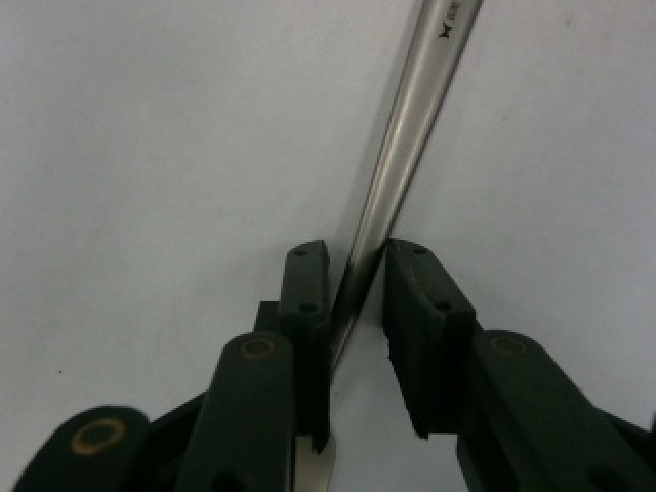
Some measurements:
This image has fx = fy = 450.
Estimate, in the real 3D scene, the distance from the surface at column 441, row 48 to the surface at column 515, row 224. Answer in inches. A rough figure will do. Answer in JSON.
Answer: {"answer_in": 2}
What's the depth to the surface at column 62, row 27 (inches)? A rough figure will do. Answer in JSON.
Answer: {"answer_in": 4}
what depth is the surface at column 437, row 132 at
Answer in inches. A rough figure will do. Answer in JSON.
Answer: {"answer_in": 4}
